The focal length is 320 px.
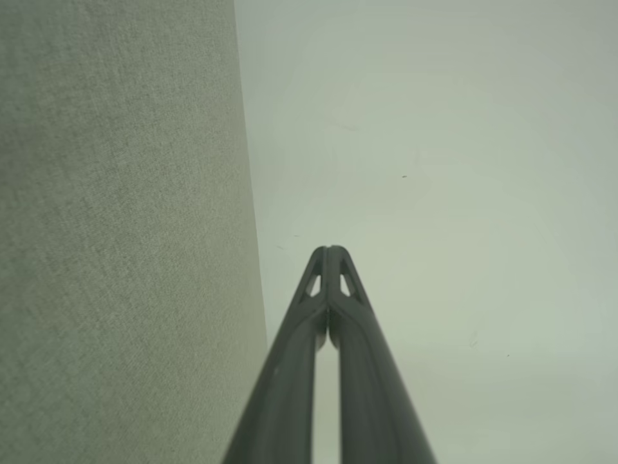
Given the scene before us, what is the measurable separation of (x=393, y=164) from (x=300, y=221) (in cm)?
21.3

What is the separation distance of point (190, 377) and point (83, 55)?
21.6 cm

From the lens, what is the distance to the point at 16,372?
0.113 metres

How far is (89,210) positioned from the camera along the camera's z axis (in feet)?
0.432

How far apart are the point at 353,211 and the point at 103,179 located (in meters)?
0.503

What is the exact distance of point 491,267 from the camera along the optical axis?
2.027ft

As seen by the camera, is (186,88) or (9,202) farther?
(186,88)

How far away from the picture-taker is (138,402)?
0.600 feet

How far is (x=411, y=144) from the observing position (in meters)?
0.523

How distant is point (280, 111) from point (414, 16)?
0.246 metres

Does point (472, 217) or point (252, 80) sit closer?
point (252, 80)

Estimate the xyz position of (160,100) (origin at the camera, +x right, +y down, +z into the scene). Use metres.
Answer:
(-0.079, -0.070, 0.165)

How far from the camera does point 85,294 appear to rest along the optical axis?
136 mm

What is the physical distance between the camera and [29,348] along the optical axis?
0.116 metres

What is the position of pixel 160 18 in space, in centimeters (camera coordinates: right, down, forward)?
(-7.6, -10.9, 15.6)

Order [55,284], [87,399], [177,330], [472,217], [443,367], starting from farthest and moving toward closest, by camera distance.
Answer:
[443,367] → [472,217] → [177,330] → [87,399] → [55,284]

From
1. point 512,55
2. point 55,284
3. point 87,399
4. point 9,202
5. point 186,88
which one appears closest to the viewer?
point 9,202

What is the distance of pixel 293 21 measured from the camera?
45.2 centimetres

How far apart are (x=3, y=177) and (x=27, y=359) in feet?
0.220

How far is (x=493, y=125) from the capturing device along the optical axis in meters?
0.485

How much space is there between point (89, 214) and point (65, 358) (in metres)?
0.061

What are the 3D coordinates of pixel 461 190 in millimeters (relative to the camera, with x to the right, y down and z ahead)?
(276, -75, 551)

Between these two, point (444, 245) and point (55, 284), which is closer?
point (55, 284)
